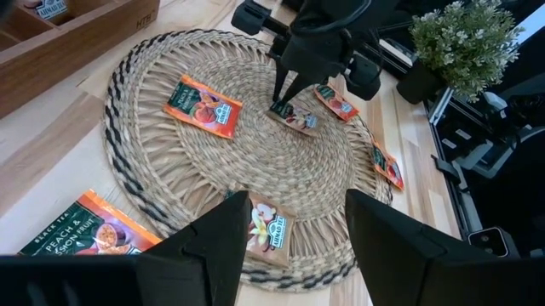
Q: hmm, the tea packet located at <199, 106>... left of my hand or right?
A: From what I can see, left.
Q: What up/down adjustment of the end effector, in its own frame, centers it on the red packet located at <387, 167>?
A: The TCP, moving up or down in the gripper's own frame to center on the red packet located at <387, 167>, needs to go 103 millimeters down.
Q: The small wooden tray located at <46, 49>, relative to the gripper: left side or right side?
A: From what I can see, left.
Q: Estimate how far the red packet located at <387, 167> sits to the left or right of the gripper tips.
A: I'd say 160 millimeters right.
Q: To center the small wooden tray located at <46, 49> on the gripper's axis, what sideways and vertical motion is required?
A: To center the small wooden tray located at <46, 49> on the tool axis, the gripper moves 195 millimeters left and 61 millimeters up.
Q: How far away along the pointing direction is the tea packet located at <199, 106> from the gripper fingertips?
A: The tea packet located at <199, 106> is 211 millimeters ahead.
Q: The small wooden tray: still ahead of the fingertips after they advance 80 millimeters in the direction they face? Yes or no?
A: yes
